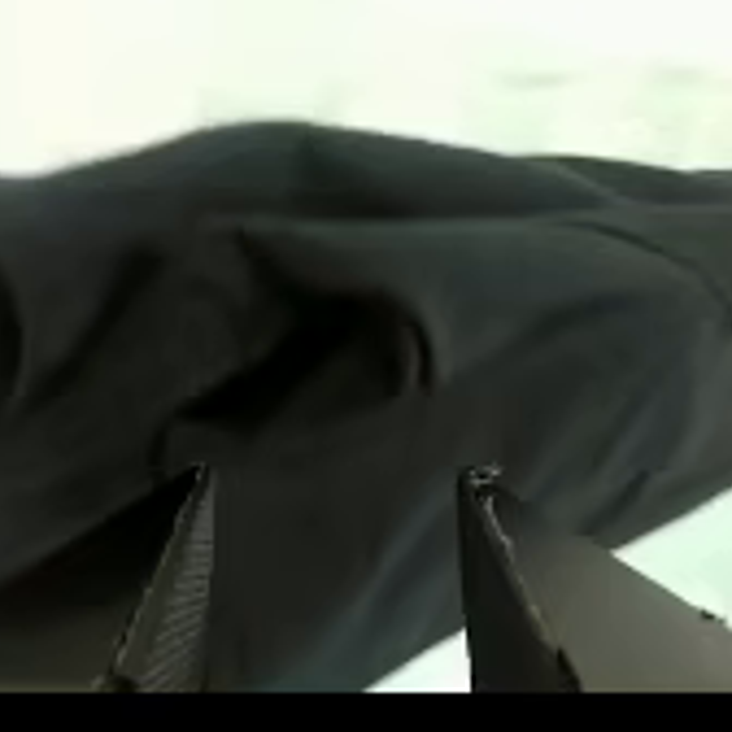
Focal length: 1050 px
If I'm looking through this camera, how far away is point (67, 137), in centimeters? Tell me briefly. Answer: The estimated depth of point (67, 137) from the camera is 18.7 cm.
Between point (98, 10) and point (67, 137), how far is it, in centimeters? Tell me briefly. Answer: The estimated distance from point (98, 10) to point (67, 137) is 2.3 cm.
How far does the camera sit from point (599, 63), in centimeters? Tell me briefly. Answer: The estimated depth of point (599, 63) from the camera is 29.1 cm.
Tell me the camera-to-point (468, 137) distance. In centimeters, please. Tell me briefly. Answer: The z-distance from the camera to point (468, 137) is 26.4 cm.
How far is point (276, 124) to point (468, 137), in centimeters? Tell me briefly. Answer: Point (276, 124) and point (468, 137) are 6.4 cm apart.
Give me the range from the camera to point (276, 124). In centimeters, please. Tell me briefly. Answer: In this image, the depth of point (276, 124) is roughly 21.9 cm.
